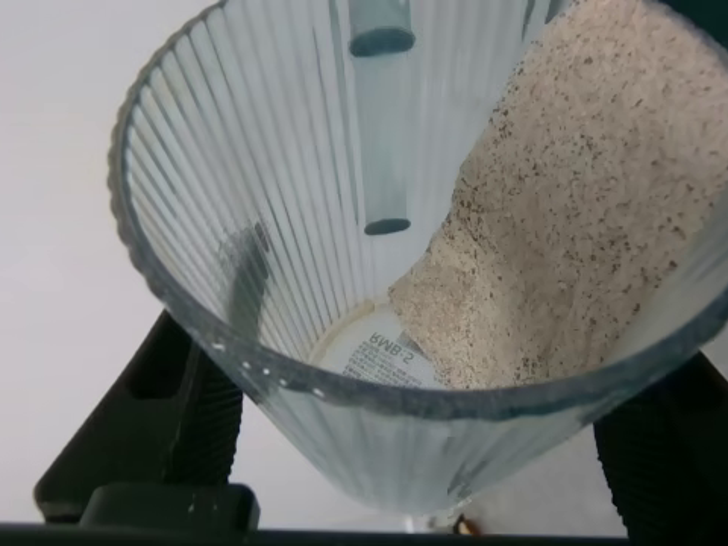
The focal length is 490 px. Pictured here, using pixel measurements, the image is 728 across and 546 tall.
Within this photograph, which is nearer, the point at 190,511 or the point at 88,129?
the point at 190,511

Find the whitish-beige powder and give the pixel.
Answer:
[602,213]

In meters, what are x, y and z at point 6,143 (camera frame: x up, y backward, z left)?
(0.078, -0.293, 0.216)

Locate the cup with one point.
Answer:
(269, 228)

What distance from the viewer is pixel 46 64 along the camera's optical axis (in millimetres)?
264

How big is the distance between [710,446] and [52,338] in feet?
1.531

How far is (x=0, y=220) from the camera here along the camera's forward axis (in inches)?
12.99

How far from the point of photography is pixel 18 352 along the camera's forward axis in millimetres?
416

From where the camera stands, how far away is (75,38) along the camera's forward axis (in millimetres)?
255

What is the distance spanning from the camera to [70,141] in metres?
0.299

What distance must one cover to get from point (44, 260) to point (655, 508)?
1.323 ft

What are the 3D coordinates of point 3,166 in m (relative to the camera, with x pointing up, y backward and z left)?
(0.067, -0.303, 0.225)

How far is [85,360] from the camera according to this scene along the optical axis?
17.15 inches

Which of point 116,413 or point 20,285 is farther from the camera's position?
point 20,285

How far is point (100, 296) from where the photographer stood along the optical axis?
39.3 cm

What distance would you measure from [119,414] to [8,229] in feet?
1.111

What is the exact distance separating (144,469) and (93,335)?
1.331 ft

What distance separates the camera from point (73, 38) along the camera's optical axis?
10.02 inches

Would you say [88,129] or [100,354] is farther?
[100,354]
